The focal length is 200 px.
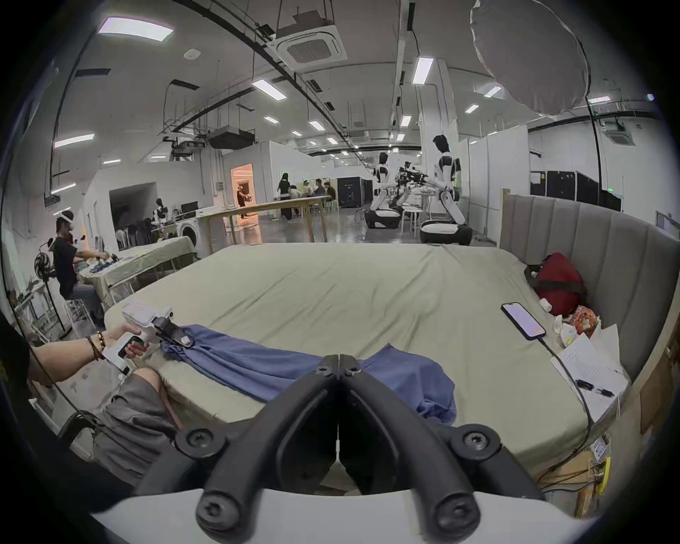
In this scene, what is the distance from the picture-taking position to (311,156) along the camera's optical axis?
294.70 inches

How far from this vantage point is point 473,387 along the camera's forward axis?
27.0 cm

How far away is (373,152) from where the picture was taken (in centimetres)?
733.8

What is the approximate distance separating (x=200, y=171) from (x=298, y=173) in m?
4.12

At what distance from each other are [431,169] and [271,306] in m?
6.01

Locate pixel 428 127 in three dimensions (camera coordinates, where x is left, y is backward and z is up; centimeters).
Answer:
(-254.7, -445.5, 417.0)

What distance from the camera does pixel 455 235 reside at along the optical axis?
2222 mm

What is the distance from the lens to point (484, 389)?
0.26 metres

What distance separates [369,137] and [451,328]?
9.26 metres

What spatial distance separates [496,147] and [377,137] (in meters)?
6.67

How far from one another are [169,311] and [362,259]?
80.6 centimetres

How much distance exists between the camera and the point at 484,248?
100.5 centimetres

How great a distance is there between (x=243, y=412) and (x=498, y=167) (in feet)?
11.80

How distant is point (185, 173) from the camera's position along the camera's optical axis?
17.993ft

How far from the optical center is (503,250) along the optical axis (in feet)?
3.00

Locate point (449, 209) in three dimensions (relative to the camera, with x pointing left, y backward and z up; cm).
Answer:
(-142.8, -230.1, 81.6)

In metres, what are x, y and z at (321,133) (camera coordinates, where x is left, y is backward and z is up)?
(0.793, -7.073, 5.789)

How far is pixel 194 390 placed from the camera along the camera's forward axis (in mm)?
283

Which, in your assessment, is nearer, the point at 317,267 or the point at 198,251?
the point at 317,267

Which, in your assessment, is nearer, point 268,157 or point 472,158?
point 472,158

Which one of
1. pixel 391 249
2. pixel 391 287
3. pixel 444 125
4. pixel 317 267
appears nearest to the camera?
pixel 391 287

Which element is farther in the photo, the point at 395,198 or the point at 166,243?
the point at 395,198

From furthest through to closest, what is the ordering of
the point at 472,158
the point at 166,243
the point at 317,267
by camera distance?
the point at 472,158 → the point at 166,243 → the point at 317,267
